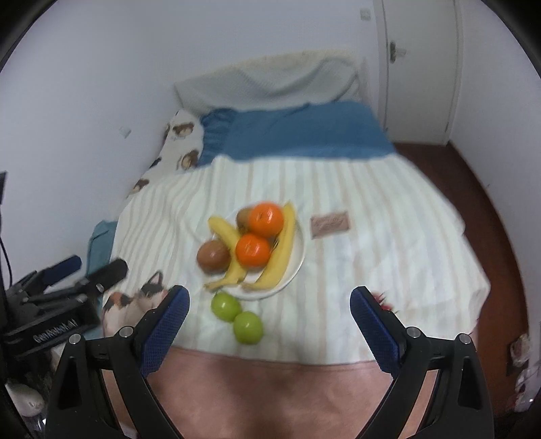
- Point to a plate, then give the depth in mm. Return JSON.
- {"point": [299, 263], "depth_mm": 364}
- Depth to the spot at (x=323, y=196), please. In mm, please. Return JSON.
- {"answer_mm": 435}
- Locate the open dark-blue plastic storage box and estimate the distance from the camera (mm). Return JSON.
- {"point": null, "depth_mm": null}
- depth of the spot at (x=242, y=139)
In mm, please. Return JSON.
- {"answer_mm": 1258}
